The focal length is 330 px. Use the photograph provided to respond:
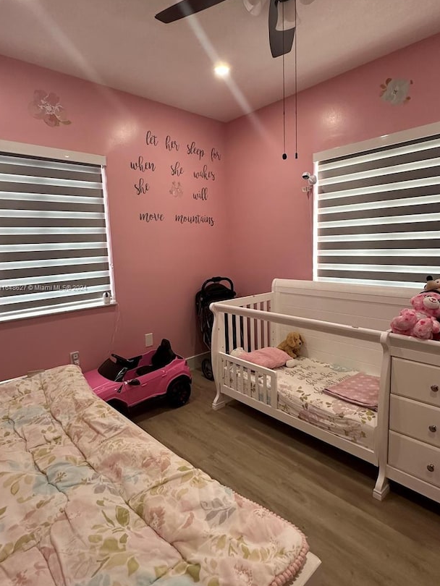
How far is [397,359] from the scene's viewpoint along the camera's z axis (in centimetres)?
167

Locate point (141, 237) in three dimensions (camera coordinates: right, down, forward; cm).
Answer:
(-72, -51, 307)

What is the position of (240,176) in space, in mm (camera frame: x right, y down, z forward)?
(220, -1232, 3523)

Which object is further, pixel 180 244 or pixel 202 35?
pixel 180 244

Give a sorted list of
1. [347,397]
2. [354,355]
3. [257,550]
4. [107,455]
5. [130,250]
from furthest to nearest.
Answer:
[130,250] > [354,355] > [347,397] > [107,455] > [257,550]

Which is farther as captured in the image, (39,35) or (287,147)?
(287,147)

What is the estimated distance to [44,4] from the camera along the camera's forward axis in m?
1.78

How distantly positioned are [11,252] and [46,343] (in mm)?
728

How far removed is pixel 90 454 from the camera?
1.31 meters

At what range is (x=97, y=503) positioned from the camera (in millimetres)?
1048

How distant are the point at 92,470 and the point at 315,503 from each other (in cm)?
116

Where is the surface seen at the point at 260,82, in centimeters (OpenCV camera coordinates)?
(34, -173, 271)

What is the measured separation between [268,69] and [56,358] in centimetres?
277

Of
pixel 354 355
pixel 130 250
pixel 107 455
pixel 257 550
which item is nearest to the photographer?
pixel 257 550

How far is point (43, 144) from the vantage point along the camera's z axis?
248cm

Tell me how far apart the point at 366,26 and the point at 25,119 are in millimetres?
2350

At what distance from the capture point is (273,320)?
2.22 metres

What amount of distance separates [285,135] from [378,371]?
218 cm

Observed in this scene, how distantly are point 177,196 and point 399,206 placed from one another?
195 cm

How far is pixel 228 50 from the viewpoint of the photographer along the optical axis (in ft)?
7.34

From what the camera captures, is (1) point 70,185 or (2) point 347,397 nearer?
(2) point 347,397

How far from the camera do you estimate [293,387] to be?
225cm

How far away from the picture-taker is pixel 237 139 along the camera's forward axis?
3.51m
